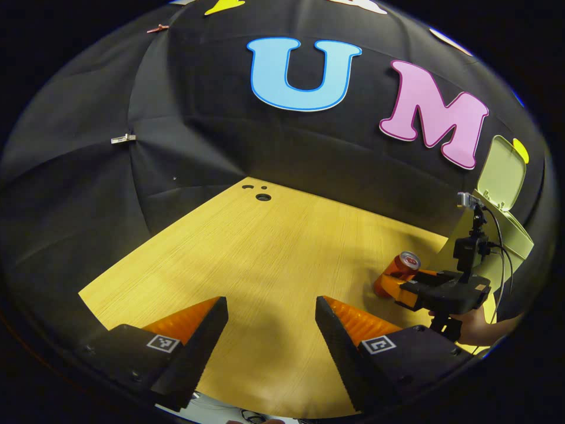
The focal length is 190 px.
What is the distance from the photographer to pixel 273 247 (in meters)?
0.443

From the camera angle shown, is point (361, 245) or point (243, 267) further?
point (361, 245)

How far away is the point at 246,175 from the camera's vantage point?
746mm

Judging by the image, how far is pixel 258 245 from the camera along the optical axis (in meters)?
0.440

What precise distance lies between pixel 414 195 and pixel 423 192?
0.038 meters

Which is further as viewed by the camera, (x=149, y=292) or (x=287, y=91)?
(x=287, y=91)

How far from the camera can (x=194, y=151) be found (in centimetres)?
63.0

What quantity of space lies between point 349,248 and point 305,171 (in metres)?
0.325

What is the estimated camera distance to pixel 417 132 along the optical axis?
0.392 meters

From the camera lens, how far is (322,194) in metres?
0.683

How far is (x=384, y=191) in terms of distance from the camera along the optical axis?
1.867 feet

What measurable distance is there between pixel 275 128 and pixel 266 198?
0.894ft

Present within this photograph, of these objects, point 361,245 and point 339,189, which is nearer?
point 361,245

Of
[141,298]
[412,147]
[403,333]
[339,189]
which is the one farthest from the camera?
[339,189]

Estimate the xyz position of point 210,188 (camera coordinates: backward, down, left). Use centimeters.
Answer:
(-74.7, -11.6, 30.0)

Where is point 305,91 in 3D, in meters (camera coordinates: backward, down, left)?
(-0.433, -0.389, -0.073)

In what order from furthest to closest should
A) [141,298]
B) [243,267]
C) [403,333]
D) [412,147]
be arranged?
1. [412,147]
2. [243,267]
3. [141,298]
4. [403,333]

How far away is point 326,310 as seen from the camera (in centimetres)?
12.6

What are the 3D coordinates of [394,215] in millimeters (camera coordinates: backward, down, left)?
(-614, 11, -418)

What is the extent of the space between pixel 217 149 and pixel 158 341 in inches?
28.10

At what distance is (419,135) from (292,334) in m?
0.630

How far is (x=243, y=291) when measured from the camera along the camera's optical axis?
0.317 metres

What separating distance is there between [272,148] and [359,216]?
1.338 ft
